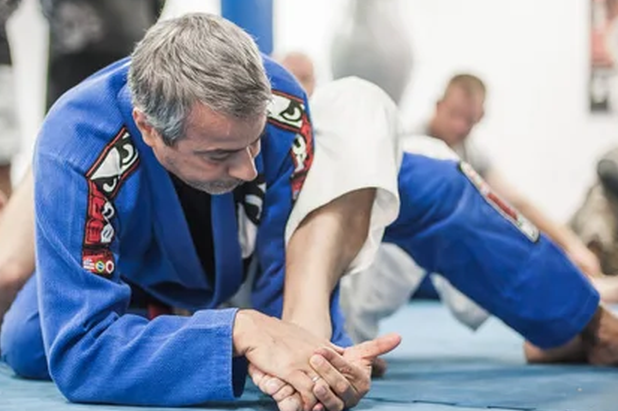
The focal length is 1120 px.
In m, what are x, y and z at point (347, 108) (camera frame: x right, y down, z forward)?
(0.08, -0.21, 2.38)

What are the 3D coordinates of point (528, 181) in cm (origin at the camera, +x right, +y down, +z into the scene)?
(179, -19, 913)

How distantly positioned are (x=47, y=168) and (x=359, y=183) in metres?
0.63

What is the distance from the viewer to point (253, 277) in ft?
7.75

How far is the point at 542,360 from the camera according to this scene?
2.77 metres

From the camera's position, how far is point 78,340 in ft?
6.21

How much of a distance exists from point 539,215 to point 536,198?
355cm

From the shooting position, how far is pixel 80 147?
195 cm

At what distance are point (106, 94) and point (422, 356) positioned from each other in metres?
1.35

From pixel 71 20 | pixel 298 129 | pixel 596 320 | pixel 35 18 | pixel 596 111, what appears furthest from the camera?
pixel 35 18

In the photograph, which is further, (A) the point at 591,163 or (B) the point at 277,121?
(A) the point at 591,163

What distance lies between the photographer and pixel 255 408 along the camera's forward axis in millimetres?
1974

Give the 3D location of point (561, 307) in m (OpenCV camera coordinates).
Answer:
(0.56, 0.23, 2.51)

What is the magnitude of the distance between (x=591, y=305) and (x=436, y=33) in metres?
7.14

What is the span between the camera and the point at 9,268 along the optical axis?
8.77 feet

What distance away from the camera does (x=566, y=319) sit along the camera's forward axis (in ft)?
8.27

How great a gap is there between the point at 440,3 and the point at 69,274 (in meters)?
7.90

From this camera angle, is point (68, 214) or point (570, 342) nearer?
point (68, 214)

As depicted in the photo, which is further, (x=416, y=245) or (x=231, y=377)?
(x=416, y=245)

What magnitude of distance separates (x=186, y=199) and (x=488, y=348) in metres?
1.40

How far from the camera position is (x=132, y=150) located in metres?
2.01

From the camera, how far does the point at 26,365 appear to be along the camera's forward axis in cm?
243

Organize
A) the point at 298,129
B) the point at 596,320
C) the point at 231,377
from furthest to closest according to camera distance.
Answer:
the point at 596,320, the point at 298,129, the point at 231,377
